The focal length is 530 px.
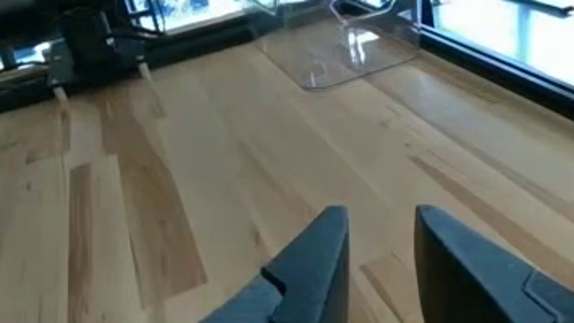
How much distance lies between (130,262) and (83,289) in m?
0.034

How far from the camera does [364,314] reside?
0.304 m

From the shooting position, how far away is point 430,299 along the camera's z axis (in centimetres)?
9.2

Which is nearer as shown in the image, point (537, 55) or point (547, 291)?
point (547, 291)

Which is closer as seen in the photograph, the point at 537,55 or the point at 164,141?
the point at 164,141

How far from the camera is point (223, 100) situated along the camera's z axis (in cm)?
60.3

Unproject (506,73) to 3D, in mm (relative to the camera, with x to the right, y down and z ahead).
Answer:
(216, -86, 495)

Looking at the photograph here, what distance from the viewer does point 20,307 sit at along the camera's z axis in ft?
1.214

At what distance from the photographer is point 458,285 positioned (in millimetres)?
78

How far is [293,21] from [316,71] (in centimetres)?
6.3

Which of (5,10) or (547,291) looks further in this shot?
(5,10)

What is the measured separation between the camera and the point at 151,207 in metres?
0.444

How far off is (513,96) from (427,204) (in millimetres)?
180

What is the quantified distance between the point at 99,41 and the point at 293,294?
0.685m

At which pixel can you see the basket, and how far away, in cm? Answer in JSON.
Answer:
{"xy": [343, 29], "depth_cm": 64.4}

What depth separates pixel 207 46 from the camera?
0.756 metres

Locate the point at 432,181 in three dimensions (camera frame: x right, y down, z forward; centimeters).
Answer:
(11.2, 1.5, 39.6)

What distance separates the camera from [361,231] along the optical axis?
0.365m
